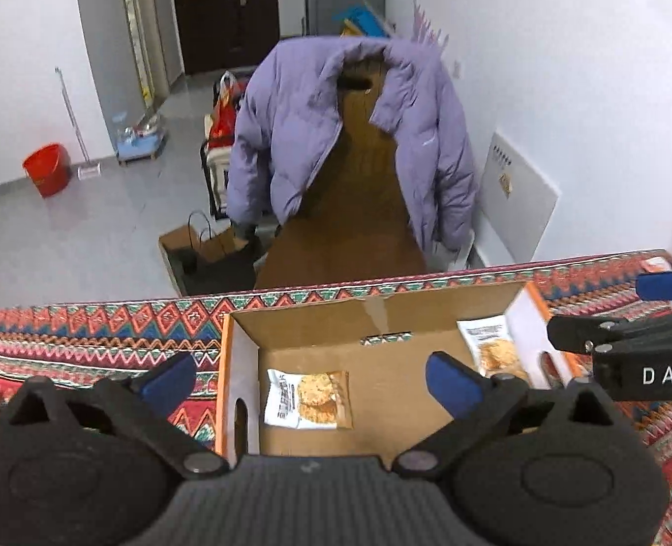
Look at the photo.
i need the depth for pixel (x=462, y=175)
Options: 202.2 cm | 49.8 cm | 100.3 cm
100.3 cm
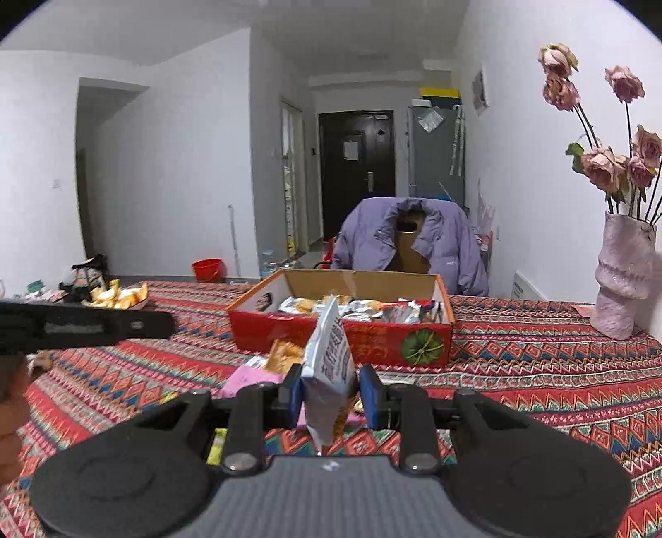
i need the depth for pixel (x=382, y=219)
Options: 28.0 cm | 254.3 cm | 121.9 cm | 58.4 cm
121.9 cm
